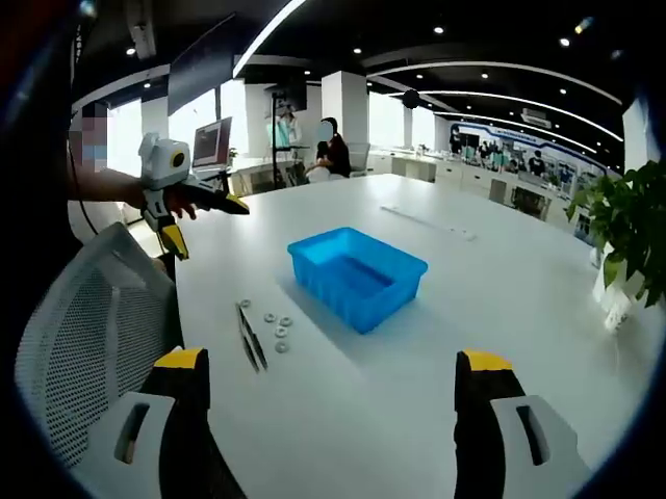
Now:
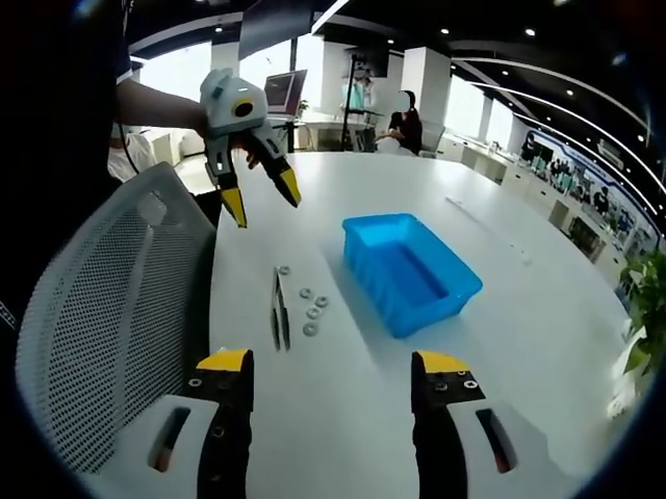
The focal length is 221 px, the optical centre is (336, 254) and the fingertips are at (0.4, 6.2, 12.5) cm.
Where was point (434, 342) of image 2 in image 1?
[399, 328]
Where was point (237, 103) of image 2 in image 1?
[174, 154]
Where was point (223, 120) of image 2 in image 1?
[162, 172]
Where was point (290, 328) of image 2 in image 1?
[263, 350]
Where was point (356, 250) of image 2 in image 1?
[305, 269]
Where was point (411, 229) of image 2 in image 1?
[351, 239]
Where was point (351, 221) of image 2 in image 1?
[295, 245]
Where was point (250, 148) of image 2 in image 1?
[185, 197]
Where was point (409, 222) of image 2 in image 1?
[348, 234]
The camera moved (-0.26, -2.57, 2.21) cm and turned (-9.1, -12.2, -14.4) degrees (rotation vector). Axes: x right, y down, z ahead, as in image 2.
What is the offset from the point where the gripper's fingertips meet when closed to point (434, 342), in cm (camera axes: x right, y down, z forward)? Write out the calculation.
Match in image 1: (399, 328)
Lens distortion: too large to triangulate
Depth by eye ≈ 21.3 cm
Right of the camera ≈ 10.8 cm
Down from the camera ≈ 9.8 cm
Offset = (right, down, depth) − fingertips = (10.8, 9.8, 21.3) − (0.4, 6.2, 12.5) = (10.4, 3.6, 8.8) cm
Would the fingertips close on that exact spot? no
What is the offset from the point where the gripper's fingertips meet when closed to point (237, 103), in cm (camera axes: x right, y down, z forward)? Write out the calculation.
Match in image 1: (174, 154)
Lens distortion: too large to triangulate
Depth by eye ≈ 18.4 cm
Right of the camera ≈ -11.0 cm
Down from the camera ≈ -16.7 cm
Offset = (right, down, depth) − fingertips = (-11.0, -16.7, 18.4) − (0.4, 6.2, 12.5) = (-11.4, -22.9, 5.9) cm
Would the fingertips close on that exact spot? no
